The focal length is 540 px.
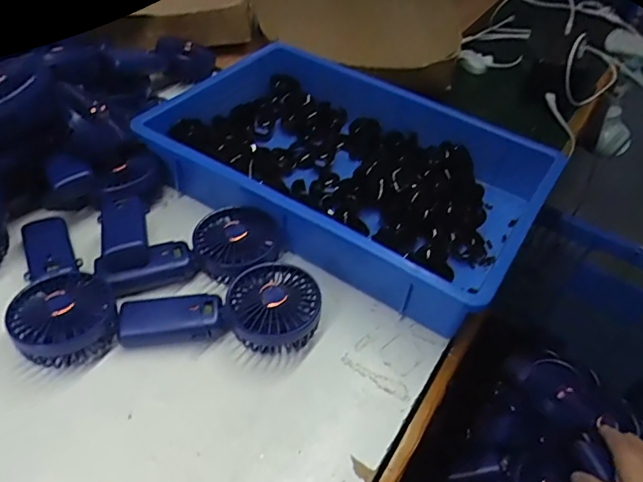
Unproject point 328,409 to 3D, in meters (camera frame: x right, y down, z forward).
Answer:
(0.006, 0.147, 0.469)

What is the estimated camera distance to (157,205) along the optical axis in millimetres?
640

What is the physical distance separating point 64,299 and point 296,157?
1.119ft

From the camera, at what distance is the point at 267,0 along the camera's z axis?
1059 millimetres

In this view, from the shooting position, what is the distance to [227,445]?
17.28 inches

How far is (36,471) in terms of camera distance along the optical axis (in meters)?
0.410

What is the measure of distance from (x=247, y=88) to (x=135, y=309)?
371 millimetres

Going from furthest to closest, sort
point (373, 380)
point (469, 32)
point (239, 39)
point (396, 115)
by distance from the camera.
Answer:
point (469, 32) > point (239, 39) > point (396, 115) > point (373, 380)

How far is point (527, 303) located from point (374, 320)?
3.063 ft

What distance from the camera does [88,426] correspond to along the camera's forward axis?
0.439 m

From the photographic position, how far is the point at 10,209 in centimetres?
60.1

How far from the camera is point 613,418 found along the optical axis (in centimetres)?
72.9

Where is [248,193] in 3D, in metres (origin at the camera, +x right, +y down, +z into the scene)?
(-0.078, -0.050, 0.570)

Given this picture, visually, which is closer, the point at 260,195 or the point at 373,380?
the point at 373,380

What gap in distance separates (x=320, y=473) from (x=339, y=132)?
0.473 meters

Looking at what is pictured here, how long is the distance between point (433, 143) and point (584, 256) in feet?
1.542

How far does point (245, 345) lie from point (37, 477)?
0.189 metres

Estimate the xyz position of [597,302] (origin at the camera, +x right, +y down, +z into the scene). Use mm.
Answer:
(583, 129, 1129)

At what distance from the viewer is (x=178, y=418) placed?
17.79 inches

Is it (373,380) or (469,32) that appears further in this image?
(469,32)

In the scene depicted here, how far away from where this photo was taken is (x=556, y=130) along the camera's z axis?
0.889m

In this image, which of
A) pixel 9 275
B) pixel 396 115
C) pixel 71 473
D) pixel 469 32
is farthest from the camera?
pixel 469 32

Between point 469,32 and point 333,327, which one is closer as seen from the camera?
point 333,327
